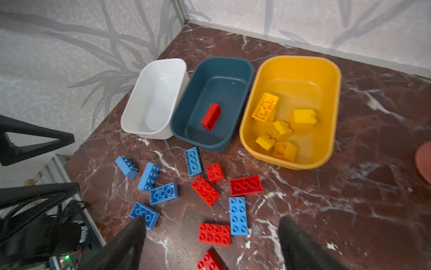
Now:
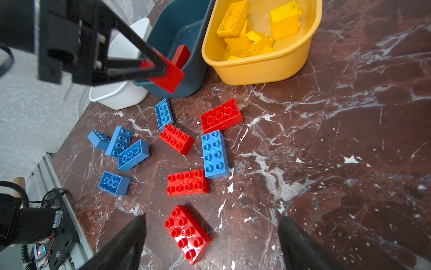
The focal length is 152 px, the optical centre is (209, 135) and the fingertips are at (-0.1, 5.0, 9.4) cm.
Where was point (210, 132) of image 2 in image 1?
[237, 197]
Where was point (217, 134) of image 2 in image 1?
[242, 201]
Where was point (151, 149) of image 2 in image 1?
[179, 190]
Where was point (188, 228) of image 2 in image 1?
out of view
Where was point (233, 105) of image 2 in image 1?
[257, 180]
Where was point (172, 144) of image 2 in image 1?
[202, 196]
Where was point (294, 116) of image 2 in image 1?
[299, 201]
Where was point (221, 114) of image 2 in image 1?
[247, 185]
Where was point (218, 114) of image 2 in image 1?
[244, 184]
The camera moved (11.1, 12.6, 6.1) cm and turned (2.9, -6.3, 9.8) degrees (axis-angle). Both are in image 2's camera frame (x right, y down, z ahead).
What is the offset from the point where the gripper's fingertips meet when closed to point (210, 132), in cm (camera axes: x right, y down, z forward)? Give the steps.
Same point in image 1: (237, 197)
Lens distortion: small, but non-square pixels can throw off triangulation
Estimated depth ≈ 24.0 cm
Right of the camera = (x - centre x) · depth / focal length = (210 - 209) · 24.0 / 152 = 0.2 cm
Down from the camera = (y - centre y) · depth / focal length = (132 - 135) · 24.0 / 152 = -0.5 cm
Offset = (right, down, depth) - fingertips = (0.2, -0.5, 24.0) - (-0.1, 5.0, 9.4) = (0.3, -5.5, 14.6) cm
Is that point where the fingertips would close? no
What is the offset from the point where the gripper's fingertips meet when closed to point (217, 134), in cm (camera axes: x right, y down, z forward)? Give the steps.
Same point in image 1: (242, 201)
Lens distortion: small, but non-square pixels can throw off triangulation
Estimated depth ≈ 23.1 cm
Right of the camera = (x - centre x) · depth / focal length = (217 - 209) · 23.1 / 152 = 1.2 cm
Down from the camera = (y - centre y) · depth / focal length = (134 - 135) · 23.1 / 152 = -0.2 cm
Offset = (right, down, depth) - fingertips = (1.2, -0.2, 23.1) - (-0.1, 5.0, 9.4) = (1.3, -5.2, 13.7) cm
Is that point where the fingertips would close? no
